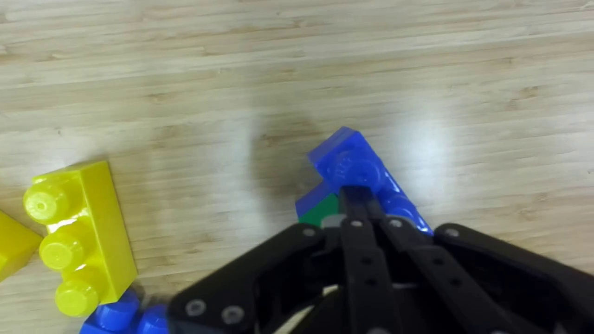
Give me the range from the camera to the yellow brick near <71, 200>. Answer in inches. About 8.4 inches from the camera.
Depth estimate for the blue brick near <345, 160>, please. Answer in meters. 0.168 meters or so.
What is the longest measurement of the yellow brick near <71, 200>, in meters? around 0.092 meters
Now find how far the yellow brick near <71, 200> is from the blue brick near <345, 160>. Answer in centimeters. 17.3 centimeters
